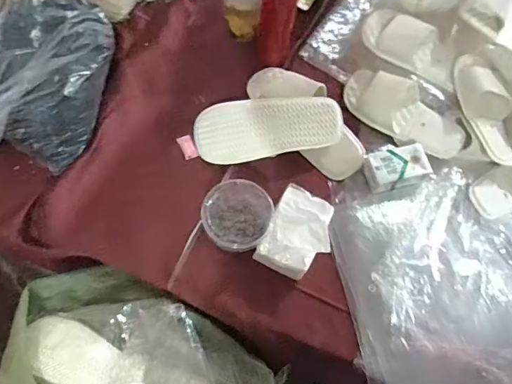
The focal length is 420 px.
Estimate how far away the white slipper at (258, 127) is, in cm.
77.7
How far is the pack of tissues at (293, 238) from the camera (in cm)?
70.4
